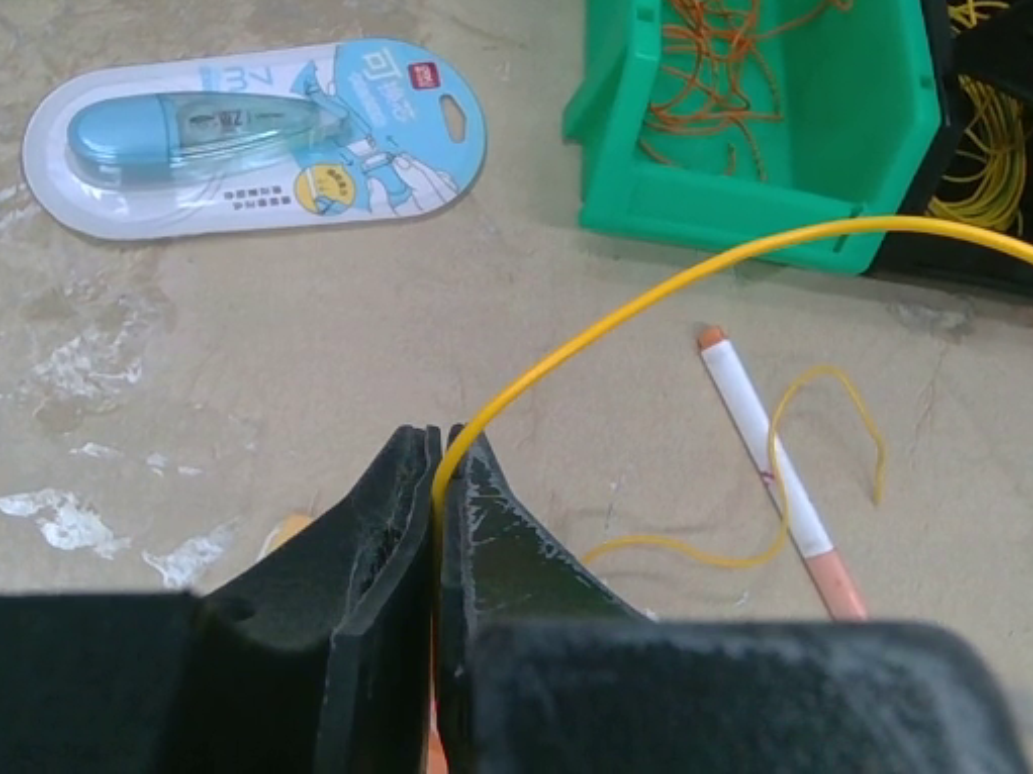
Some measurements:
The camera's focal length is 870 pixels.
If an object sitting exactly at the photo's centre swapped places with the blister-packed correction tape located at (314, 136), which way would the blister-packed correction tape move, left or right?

right

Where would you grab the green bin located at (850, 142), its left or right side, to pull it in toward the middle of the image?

left

